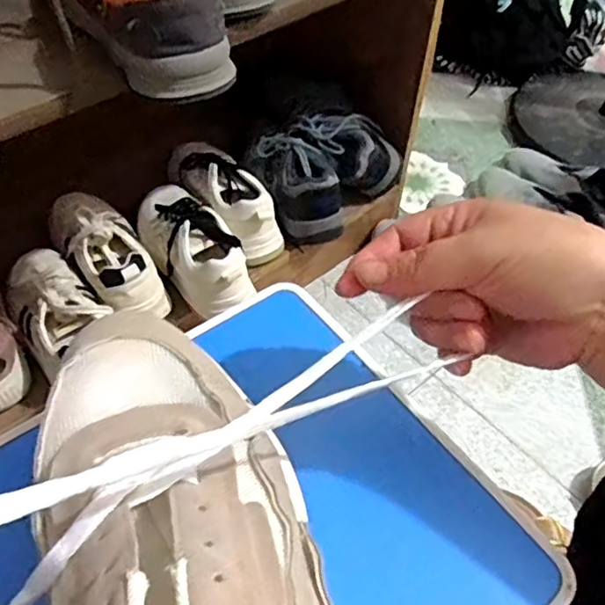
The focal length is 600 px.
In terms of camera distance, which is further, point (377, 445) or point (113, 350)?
point (377, 445)

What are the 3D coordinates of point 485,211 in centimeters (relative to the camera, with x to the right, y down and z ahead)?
(8.1, -4.0, 26.6)

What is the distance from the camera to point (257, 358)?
0.38m

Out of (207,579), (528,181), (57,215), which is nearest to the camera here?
(207,579)

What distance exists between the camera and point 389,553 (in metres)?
0.30

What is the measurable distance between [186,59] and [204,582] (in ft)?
1.29

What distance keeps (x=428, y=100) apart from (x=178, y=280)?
790 mm

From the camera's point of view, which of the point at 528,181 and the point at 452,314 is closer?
the point at 452,314

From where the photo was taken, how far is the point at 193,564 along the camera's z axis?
202mm

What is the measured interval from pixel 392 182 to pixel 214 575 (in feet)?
2.69

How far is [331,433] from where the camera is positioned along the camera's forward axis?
327 millimetres

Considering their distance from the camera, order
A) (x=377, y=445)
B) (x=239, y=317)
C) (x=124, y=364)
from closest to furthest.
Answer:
(x=124, y=364) < (x=377, y=445) < (x=239, y=317)

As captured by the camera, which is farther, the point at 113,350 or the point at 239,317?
the point at 239,317

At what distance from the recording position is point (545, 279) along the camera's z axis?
0.23 m

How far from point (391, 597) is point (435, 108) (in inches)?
47.15

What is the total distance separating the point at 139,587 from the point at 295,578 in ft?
0.20

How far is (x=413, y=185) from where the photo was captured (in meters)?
1.16

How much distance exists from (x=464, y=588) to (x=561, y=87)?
1.26 metres

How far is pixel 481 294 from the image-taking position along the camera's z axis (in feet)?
0.82

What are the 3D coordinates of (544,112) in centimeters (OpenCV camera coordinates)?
(50.7, -39.7, 126.4)

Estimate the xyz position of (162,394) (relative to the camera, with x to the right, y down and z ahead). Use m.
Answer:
(-0.066, 0.043, 0.284)

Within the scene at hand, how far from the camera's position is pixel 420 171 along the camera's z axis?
3.917 ft

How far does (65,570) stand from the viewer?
213mm
